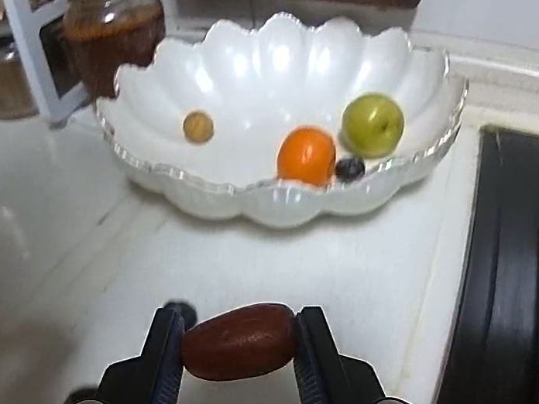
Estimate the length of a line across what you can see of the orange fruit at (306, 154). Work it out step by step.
Actual size ≈ 3.8 cm
Edges: (279, 149), (335, 160)
Apparent size = √((335 − 279)² + (160 − 149)²) = 57 px
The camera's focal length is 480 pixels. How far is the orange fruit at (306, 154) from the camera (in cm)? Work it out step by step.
Depth = focal length × actual size / apparent size = 480 × 3.8 / 57 = 32.0 cm
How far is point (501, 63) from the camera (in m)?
0.402
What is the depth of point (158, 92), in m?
0.425
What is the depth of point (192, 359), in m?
0.113
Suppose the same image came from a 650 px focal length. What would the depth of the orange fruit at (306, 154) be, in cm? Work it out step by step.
Depth = focal length × actual size / apparent size = 650 × 3.8 / 57 = 43.3 cm
